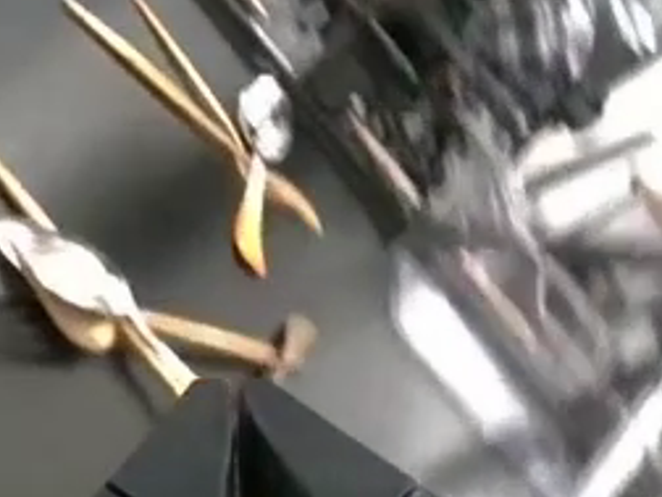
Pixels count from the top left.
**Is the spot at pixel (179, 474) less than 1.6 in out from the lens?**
no

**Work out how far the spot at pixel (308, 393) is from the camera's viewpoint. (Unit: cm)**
about 42.6 cm

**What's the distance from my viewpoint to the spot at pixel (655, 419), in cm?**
about 74.5 cm

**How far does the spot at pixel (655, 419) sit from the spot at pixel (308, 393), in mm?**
about 421 mm

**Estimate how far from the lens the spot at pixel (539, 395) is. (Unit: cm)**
about 77.6 cm

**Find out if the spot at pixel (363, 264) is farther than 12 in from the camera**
yes

